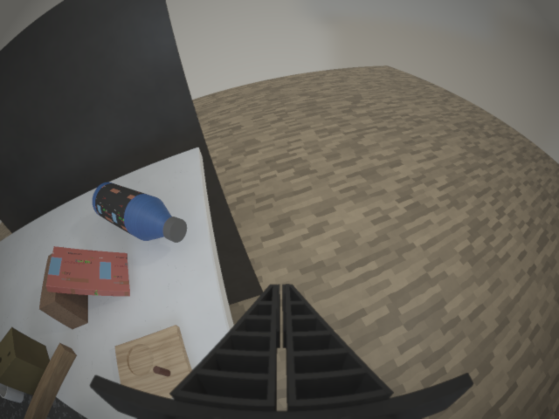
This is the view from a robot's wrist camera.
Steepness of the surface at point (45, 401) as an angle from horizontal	90°
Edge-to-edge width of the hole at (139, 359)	4 centimetres
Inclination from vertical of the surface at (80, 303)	0°
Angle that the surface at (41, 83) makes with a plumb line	0°
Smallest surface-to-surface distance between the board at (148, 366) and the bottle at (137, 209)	10 centimetres
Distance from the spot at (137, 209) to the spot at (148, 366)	19 centimetres
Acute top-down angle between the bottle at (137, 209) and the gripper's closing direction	24°
